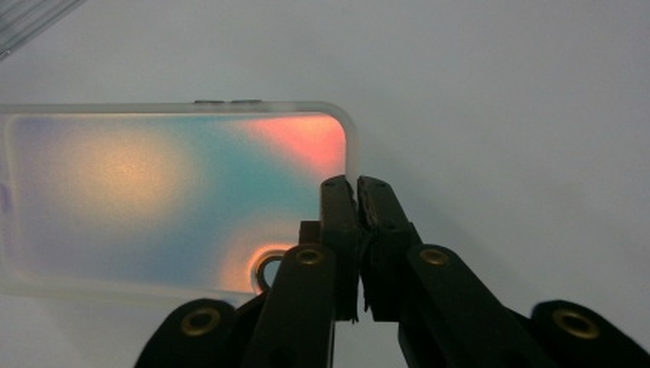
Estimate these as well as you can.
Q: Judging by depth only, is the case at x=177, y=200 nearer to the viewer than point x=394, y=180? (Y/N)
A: Y
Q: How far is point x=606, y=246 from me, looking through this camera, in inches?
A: Around 7.1 in.
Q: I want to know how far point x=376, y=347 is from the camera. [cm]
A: The camera is 16.9 cm from point x=376, y=347.
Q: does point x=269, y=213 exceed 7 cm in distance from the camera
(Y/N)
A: Y
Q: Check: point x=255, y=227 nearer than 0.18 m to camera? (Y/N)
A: Y
